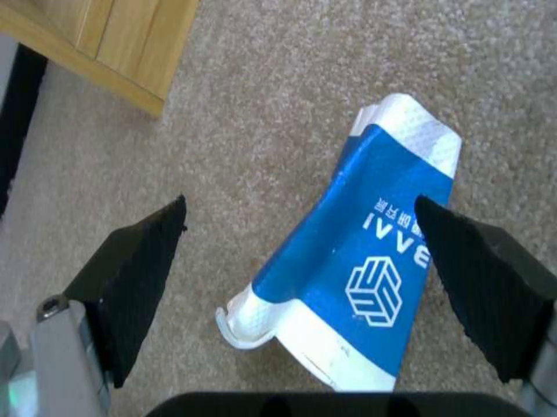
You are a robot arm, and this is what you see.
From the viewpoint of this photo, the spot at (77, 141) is 18.7 in away.
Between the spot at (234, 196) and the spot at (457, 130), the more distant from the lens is the spot at (234, 196).
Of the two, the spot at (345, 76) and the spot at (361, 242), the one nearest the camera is the spot at (361, 242).
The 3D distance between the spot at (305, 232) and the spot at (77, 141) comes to 19.5 in.
